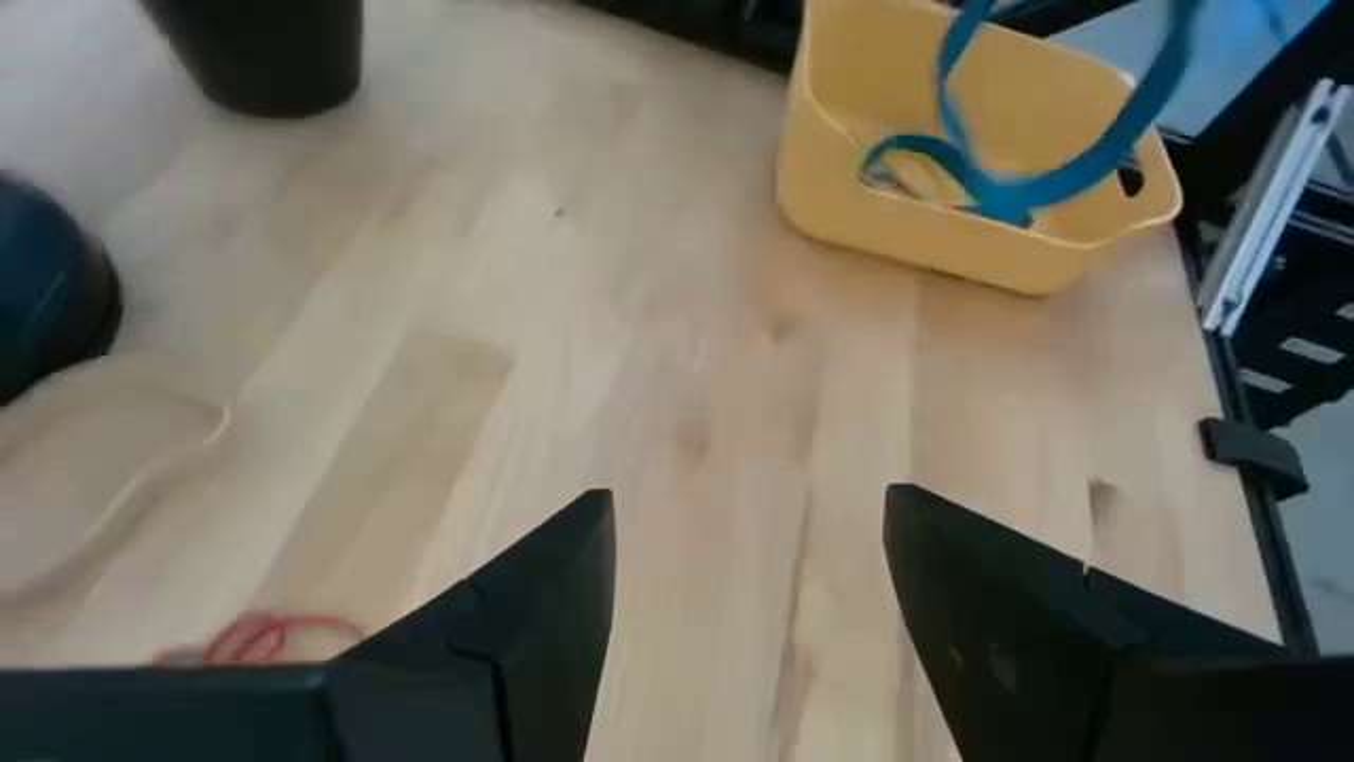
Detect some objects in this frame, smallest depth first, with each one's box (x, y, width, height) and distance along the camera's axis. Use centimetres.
- red string: [154, 612, 210, 53]; 22.7 cm
- dark blue round object: [0, 174, 121, 230]; 24.8 cm
- black cup: [140, 0, 222, 119]; 31.6 cm
- yellow plastic basket: [776, 0, 405, 294]; 42.2 cm

